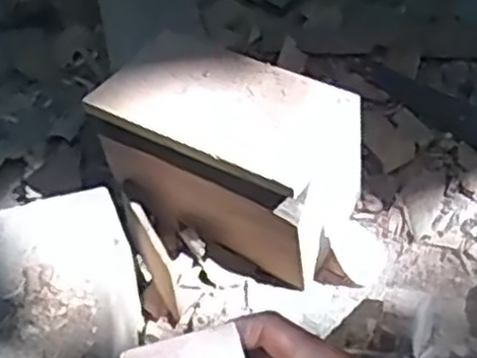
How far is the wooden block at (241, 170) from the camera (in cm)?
78.2
